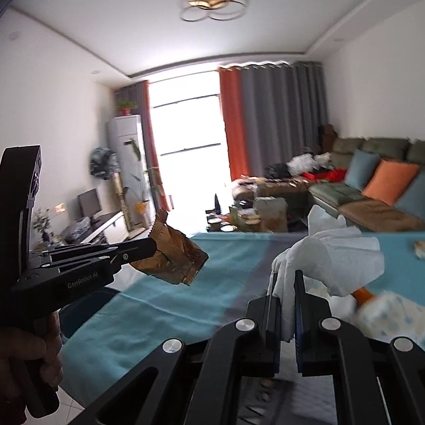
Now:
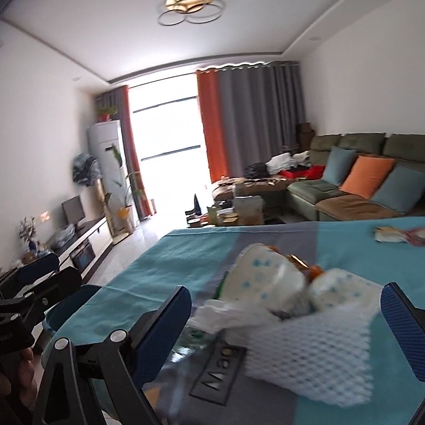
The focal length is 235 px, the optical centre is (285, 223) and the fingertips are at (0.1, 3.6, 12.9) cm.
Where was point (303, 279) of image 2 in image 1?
[352, 303]
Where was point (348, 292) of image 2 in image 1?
[400, 317]
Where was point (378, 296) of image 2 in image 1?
out of view
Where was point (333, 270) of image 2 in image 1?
[383, 294]
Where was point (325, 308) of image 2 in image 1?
[378, 336]
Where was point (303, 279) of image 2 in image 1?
[352, 302]
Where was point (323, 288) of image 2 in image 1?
[375, 314]
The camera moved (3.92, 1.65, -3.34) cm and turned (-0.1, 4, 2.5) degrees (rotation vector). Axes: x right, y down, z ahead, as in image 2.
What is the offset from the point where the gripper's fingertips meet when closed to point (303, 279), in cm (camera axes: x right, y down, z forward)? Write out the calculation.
Match in image 1: (352, 303)
Lens distortion: too large to triangulate
Estimated depth ~ 26.8 cm
Right of the camera ~ 2.2 cm
Down from the camera ~ 6.6 cm
Offset = (right, down, depth) - fingertips = (2.2, 6.6, 26.8) - (0.1, 3.6, 12.9) = (2.1, 3.0, 13.9) cm
Would closing now pinch that exact spot? no
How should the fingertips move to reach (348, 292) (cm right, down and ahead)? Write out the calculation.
Match in image 1: (400, 317)
Lens distortion: too large to triangulate
Estimated depth ~ 25.9 cm
Right of the camera ~ 7.4 cm
Down from the camera ~ 8.0 cm
Offset = (right, down, depth) - fingertips = (7.4, 8.0, 25.9) - (0.1, 3.6, 12.9) = (7.3, 4.4, 13.0) cm
Would closing now pinch that exact spot? no
